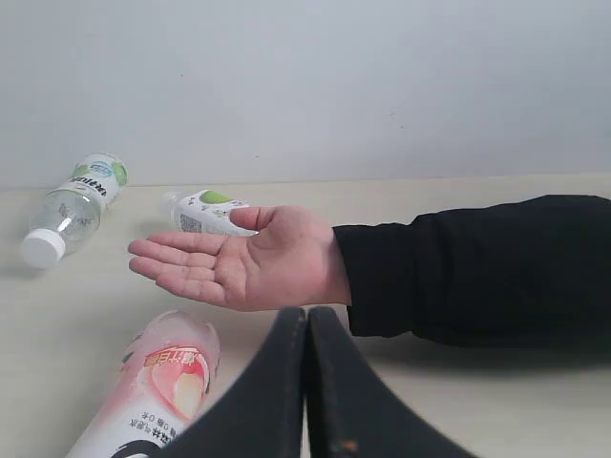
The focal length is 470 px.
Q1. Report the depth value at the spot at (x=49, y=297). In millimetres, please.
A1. 489 millimetres.

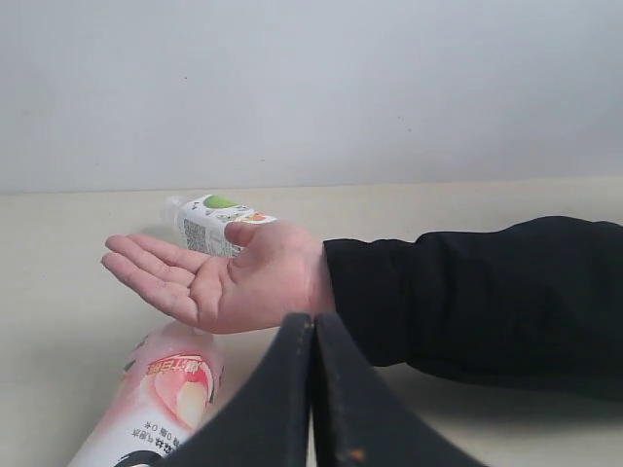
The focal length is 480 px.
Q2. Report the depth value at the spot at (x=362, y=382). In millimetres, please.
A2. 84 millimetres.

